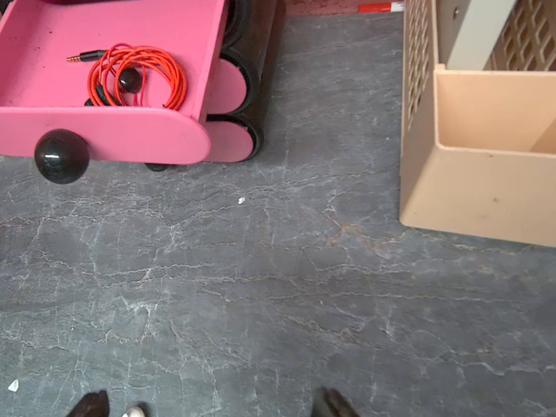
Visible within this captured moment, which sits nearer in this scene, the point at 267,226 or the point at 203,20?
the point at 203,20

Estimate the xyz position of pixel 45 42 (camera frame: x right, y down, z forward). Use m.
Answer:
(-0.186, -0.125, 0.247)

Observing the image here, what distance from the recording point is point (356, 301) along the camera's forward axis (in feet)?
0.914

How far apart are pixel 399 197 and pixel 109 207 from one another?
0.272 meters

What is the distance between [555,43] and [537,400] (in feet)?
0.738

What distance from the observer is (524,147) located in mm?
304

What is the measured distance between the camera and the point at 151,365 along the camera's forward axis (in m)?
0.251

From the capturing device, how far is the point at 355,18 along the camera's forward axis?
0.465 meters

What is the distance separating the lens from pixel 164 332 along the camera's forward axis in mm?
264

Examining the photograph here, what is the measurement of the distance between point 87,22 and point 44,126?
0.116 meters

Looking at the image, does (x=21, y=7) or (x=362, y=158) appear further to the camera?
(x=362, y=158)

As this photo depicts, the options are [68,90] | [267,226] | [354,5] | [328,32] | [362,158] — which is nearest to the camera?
[68,90]

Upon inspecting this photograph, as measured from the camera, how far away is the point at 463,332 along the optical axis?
268 mm

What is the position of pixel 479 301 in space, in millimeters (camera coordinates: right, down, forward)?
(137, 61, 279)

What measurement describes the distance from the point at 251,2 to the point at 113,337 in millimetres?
253

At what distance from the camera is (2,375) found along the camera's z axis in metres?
0.243

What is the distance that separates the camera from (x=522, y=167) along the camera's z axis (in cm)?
23.4

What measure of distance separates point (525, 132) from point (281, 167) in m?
0.180

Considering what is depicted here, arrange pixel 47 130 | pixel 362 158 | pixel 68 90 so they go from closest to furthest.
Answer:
pixel 47 130 < pixel 68 90 < pixel 362 158

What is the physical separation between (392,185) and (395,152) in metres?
0.037

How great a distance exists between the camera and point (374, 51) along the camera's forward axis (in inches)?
16.95

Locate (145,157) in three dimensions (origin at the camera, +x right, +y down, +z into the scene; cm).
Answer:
(-8.2, -2.9, 20.1)

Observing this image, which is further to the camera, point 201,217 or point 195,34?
point 201,217
